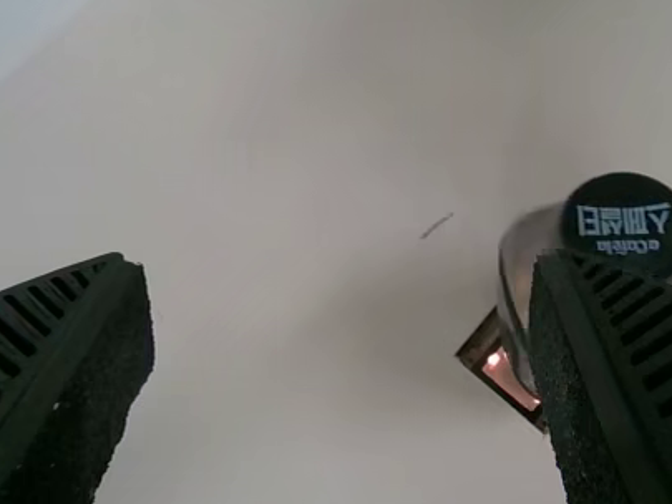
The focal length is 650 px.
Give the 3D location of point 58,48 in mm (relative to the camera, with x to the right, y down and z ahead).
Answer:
(-199, -147, 471)

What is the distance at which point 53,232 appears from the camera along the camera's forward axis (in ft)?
1.375

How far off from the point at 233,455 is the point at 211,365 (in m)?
0.050

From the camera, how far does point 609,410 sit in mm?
81

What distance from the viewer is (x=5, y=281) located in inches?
16.30

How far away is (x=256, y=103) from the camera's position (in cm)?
42.3

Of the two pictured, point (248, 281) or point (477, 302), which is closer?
point (477, 302)

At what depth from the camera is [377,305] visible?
362 millimetres

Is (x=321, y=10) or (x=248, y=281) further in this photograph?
(x=321, y=10)

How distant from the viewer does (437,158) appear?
0.384m

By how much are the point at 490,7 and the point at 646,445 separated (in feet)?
1.283

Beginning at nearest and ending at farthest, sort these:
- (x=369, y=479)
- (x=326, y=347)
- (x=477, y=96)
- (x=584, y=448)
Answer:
(x=584, y=448) < (x=369, y=479) < (x=326, y=347) < (x=477, y=96)

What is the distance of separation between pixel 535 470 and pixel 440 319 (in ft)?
0.291

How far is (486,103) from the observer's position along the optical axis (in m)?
0.390

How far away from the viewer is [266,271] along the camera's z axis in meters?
0.383

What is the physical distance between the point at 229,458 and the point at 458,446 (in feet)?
0.393

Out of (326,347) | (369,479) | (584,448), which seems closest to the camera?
(584,448)

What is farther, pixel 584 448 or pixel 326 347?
pixel 326 347

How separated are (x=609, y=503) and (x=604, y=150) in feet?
1.071

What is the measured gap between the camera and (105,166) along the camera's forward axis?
429mm

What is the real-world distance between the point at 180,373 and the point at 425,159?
187mm

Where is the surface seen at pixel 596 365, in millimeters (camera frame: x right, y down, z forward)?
(36, 16, 89)

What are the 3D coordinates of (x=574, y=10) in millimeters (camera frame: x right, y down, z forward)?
(155, -156, 399)
